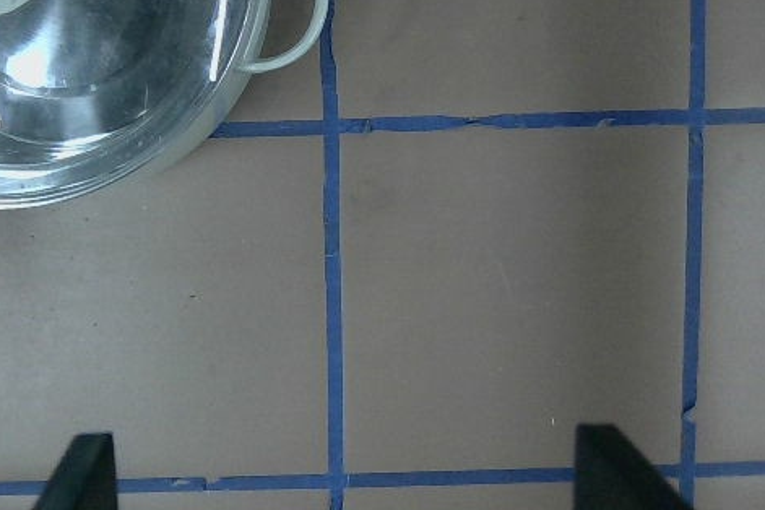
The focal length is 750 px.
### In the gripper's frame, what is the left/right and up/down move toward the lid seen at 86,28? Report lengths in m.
It's 0.124 metres left and 0.112 metres up in the gripper's frame.

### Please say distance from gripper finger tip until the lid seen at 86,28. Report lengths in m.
0.317 metres from the fingertips.

